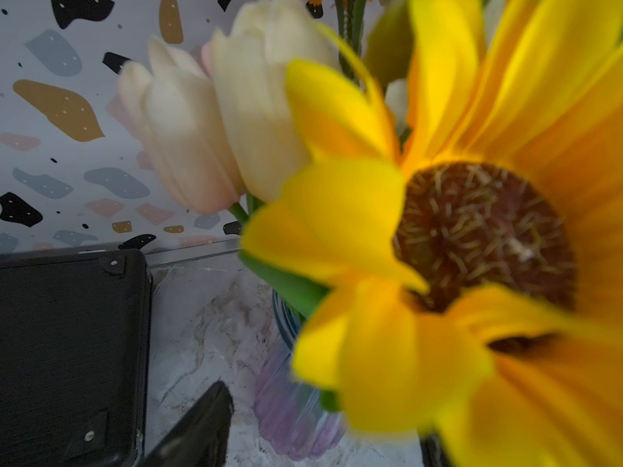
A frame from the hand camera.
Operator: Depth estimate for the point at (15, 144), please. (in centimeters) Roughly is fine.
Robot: about 25 cm
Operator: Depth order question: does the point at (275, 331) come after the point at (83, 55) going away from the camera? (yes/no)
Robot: yes
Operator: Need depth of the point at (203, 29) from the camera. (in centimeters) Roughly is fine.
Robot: about 26 cm
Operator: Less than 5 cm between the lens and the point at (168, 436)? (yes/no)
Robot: no
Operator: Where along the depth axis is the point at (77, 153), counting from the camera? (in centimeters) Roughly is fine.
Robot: about 28 cm
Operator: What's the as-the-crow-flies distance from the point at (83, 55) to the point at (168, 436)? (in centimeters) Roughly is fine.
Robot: about 29 cm
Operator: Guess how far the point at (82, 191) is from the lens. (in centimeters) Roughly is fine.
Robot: about 30 cm
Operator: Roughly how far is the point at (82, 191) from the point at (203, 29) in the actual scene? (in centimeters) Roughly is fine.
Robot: about 21 cm
